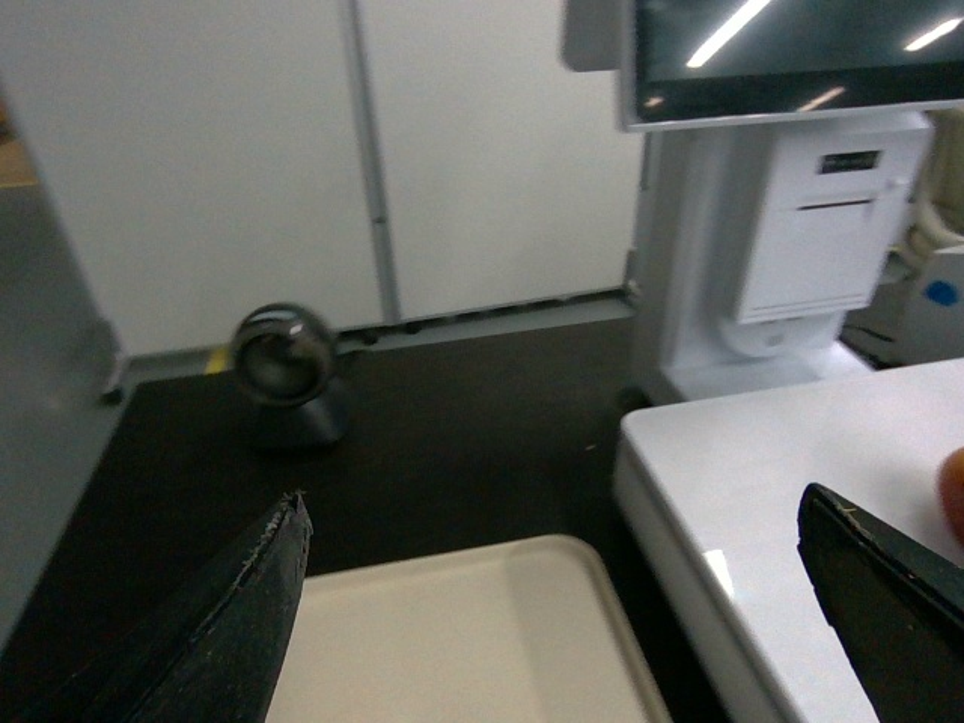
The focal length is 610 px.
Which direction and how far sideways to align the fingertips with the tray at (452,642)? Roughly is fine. left 4 cm
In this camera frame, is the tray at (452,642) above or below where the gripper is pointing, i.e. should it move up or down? down
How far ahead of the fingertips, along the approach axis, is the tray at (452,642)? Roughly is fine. 18 cm
